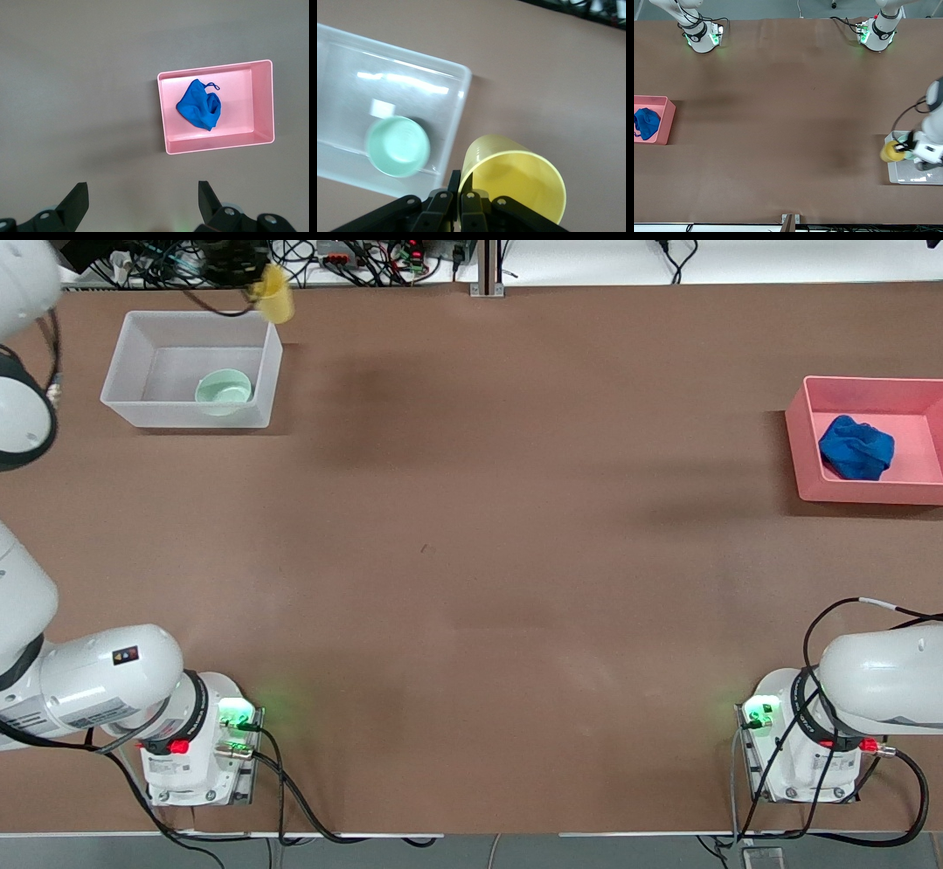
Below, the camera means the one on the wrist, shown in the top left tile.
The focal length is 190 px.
* **Euclidean distance to the bin seen at (162, 111) from fingertips:** 16.1 inches
